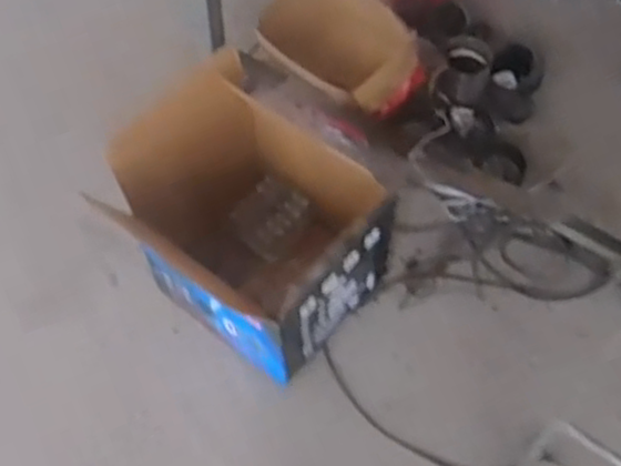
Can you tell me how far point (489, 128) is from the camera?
6.124ft

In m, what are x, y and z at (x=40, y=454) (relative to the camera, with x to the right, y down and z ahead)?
(-0.532, 0.436, 1.504)

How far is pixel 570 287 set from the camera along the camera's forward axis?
5.452 feet

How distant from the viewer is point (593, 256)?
1653 millimetres

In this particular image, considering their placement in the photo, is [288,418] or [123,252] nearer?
[288,418]

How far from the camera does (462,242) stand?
1.754 metres

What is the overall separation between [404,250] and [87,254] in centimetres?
72.0

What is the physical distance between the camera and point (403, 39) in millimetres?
1774

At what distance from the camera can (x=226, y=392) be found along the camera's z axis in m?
1.542

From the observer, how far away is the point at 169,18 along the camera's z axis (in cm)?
279.5

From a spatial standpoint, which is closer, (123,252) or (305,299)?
(305,299)

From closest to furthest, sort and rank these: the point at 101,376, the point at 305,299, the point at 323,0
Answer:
the point at 305,299, the point at 101,376, the point at 323,0

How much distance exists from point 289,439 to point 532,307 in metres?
0.586

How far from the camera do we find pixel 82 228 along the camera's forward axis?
1775 millimetres

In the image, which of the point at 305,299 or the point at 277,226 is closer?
the point at 305,299

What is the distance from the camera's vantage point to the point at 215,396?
153.9 centimetres

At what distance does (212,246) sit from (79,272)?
0.314 meters

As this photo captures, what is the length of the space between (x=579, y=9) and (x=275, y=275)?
4.072ft

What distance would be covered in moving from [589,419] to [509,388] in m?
0.168

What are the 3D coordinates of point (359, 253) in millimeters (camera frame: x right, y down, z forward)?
(93, 39, 1461)

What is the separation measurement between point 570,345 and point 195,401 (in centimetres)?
78.3

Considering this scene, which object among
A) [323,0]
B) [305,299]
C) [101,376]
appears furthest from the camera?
[323,0]

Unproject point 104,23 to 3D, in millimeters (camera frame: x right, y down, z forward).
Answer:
(-749, -761, 2785)
